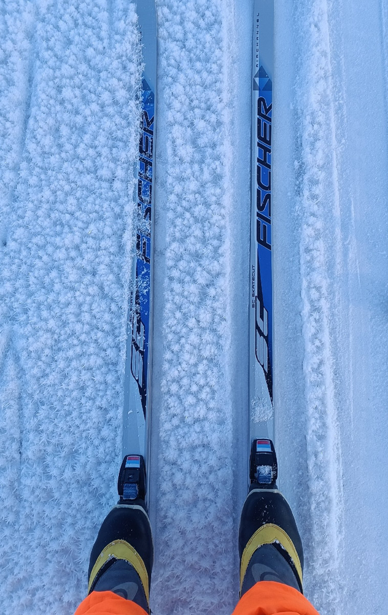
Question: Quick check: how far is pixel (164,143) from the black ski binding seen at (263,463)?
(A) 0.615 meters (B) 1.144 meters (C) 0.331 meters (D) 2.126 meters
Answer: A

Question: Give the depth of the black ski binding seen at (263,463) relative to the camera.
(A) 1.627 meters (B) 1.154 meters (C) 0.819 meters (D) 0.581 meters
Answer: C

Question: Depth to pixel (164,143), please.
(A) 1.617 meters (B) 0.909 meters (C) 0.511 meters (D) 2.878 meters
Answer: B

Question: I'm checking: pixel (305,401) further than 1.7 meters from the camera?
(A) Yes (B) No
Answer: B

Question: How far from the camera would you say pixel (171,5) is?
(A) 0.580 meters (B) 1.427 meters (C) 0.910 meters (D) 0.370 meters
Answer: C

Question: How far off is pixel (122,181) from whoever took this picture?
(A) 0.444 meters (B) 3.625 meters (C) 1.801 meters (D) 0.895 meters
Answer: D

